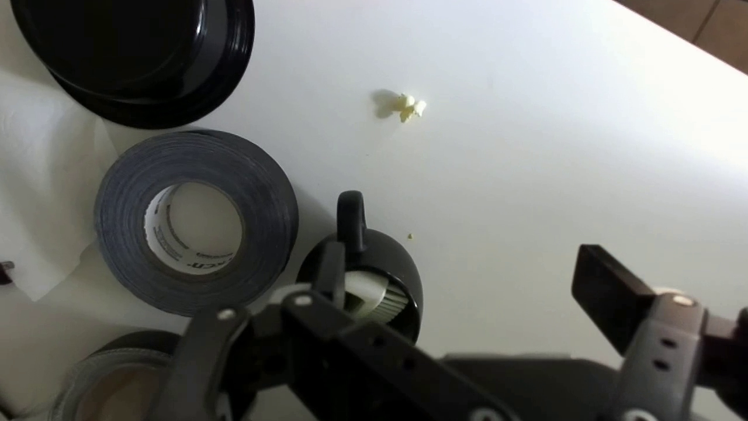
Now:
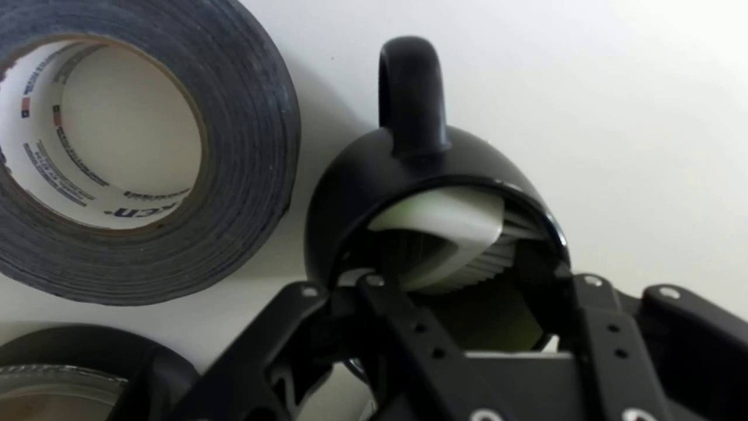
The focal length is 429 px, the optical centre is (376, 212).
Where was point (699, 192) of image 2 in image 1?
[556, 273]
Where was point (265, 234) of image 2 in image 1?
[270, 282]
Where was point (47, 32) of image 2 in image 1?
[177, 179]
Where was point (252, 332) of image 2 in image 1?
on the gripper
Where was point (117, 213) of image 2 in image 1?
[193, 265]
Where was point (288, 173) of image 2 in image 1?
[285, 250]
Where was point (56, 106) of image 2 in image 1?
[168, 205]
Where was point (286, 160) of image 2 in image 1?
[285, 243]
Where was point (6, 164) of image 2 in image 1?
[146, 238]
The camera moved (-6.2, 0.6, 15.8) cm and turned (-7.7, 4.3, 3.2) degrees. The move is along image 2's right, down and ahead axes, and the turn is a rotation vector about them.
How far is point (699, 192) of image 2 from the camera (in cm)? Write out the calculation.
Same point in image 1: (556, 273)
Lens distortion: small
With the camera's turn undone = (556, 273) rotated by (7.7, -4.3, -3.2) degrees = (519, 205)
Disparity in x = 519 - 699 = -180 px
Pixels from centre = 519 - 376 = 143 px
Depth = (focal length * move right - pixels from centre * move ahead) / disparity = (429 * (-6.2) - 143 * 15.8) / (-180) = (-2659.8 - 2259.4) / (-180) = -4919.2 / (-180) = 27.3 cm
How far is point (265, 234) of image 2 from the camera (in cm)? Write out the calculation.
Same point in image 1: (270, 282)
Lens distortion: small
With the camera's turn undone = (270, 282) rotated by (7.7, -4.3, -3.2) degrees = (239, 231)
Disparity in x = 239 - 265 = -26 px
Pixels from centre = 239 - 376 = -137 px
Depth = (focal length * move right - pixels from centre * move ahead) / disparity = (429 * (-6.2) - (-137) * 15.8) / (-26) = (-2659.8 - (-2164.6)) / (-26) = -495.2 / (-26) = 19.0 cm
